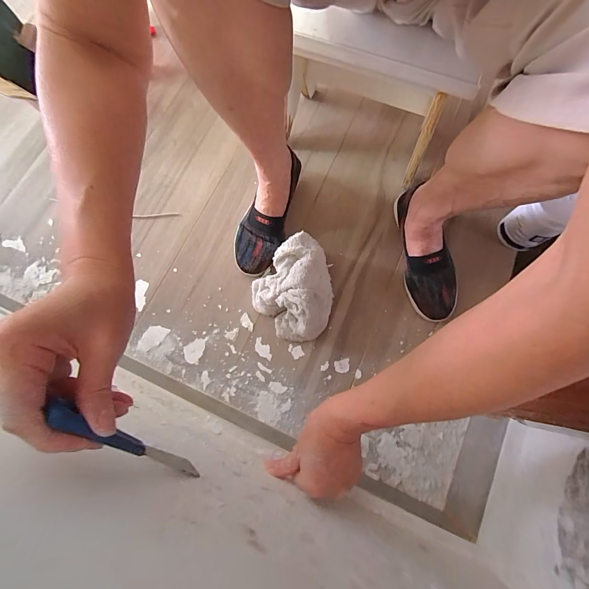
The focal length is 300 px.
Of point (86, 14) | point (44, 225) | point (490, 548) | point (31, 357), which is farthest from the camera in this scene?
point (44, 225)

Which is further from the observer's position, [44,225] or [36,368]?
[44,225]

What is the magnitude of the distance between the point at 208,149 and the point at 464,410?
675 millimetres

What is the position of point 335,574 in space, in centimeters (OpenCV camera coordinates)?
(3.0, 20.3, 22.0)

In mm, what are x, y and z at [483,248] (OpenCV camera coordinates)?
(372, -91, 595)

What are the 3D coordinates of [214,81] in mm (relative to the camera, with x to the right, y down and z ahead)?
(-73, -192, 274)

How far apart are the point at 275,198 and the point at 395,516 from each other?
48.9cm

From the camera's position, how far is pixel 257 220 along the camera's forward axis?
0.547 meters

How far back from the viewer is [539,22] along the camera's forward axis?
0.578ft

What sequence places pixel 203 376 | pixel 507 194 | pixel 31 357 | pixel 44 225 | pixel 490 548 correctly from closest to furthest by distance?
pixel 31 357
pixel 507 194
pixel 490 548
pixel 203 376
pixel 44 225

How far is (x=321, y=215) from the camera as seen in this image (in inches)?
24.40

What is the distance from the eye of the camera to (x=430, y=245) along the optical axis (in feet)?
1.702

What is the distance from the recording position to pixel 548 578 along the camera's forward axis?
296mm

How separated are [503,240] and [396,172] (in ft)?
0.817

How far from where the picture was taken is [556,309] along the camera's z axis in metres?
0.163

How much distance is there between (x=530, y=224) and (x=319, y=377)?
17.26 inches

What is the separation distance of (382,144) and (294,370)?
0.520 m

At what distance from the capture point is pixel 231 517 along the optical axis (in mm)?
230

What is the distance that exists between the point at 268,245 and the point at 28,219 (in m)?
0.520

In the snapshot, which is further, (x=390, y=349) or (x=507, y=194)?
(x=390, y=349)

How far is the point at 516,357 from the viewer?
0.179 meters

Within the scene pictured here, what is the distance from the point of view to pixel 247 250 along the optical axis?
1.858ft
